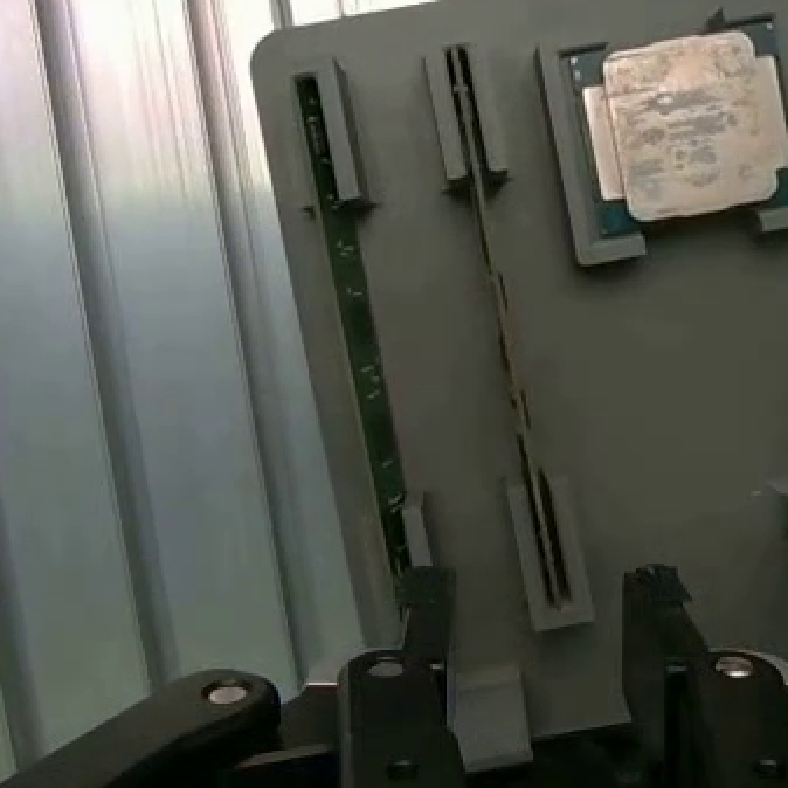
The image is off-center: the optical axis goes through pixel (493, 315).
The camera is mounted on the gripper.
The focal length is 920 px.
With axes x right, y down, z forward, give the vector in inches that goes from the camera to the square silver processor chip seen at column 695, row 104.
(2.0, -2.1, 8.9)
